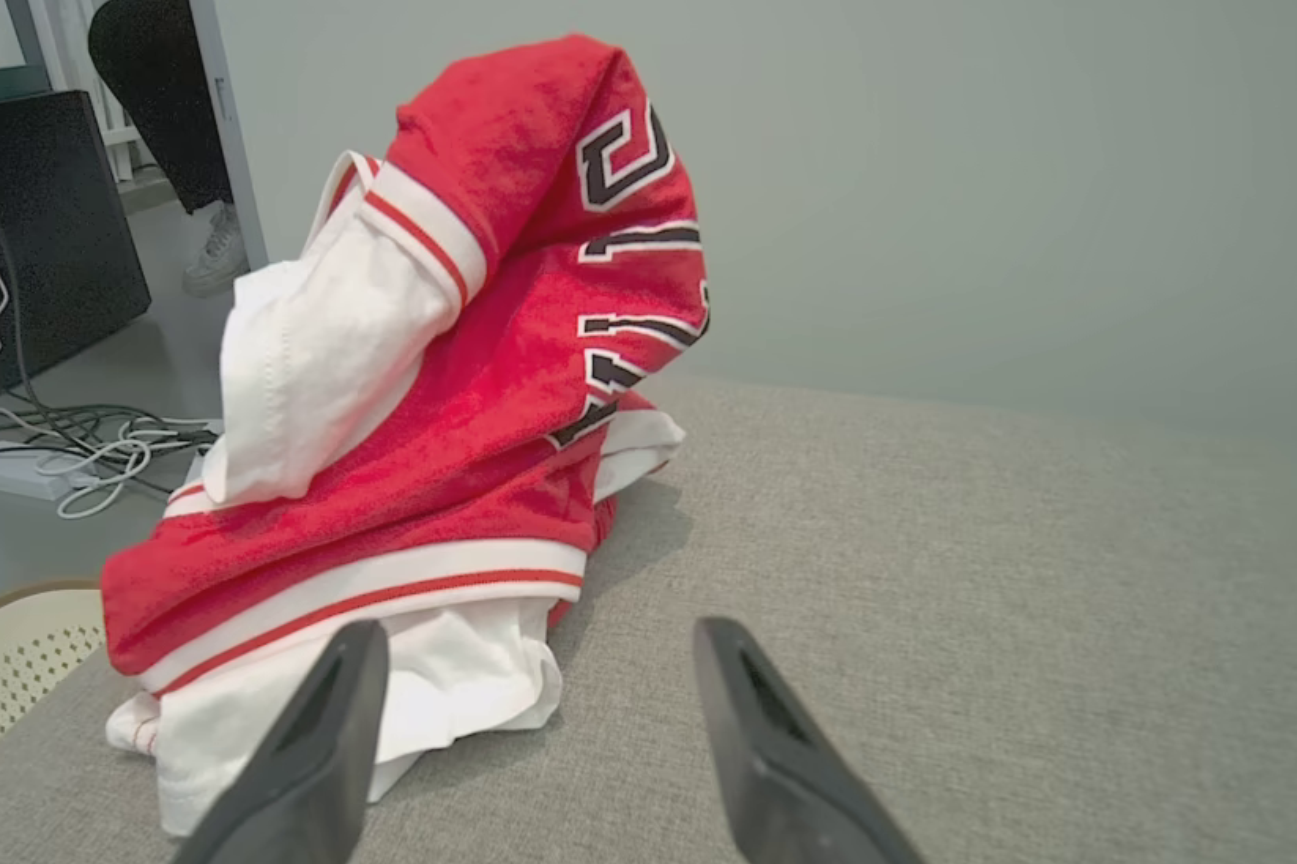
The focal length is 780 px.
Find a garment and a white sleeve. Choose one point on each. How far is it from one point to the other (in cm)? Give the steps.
Garment: pixel (443, 431), depth: about 22.8 cm
White sleeve: pixel (339, 317), depth: about 21.3 cm
Difference across the image: about 3.9 cm
Depth difference = 22.8 - 21.3 = 1.5 cm
Distance = sqrt(difference across the image^2 + depth difference^2) = sqrt(3.9^2 + 1.5^2) = 4.2 cm
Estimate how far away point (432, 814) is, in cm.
21.0
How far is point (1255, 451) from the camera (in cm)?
35.3
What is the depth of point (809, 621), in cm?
25.9
